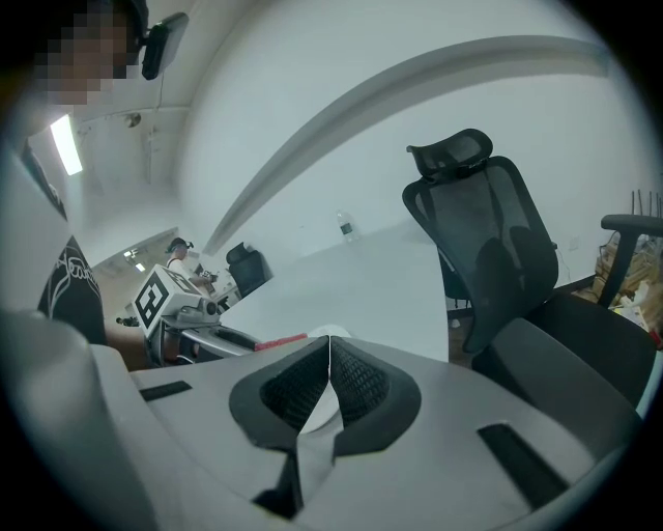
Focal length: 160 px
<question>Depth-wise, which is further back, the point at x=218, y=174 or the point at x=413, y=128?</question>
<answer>The point at x=218, y=174.</answer>
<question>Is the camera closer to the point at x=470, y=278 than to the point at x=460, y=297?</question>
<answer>Yes.</answer>
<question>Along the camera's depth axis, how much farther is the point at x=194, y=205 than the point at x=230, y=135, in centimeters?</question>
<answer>76.0 cm.</answer>
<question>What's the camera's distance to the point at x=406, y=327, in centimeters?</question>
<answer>21.0 cm.</answer>
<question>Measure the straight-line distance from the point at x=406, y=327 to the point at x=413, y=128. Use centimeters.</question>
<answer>88.9 cm.</answer>
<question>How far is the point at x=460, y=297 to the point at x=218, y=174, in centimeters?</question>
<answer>200.4 cm.</answer>
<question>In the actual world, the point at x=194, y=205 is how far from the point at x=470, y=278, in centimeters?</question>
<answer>274.0 cm.</answer>
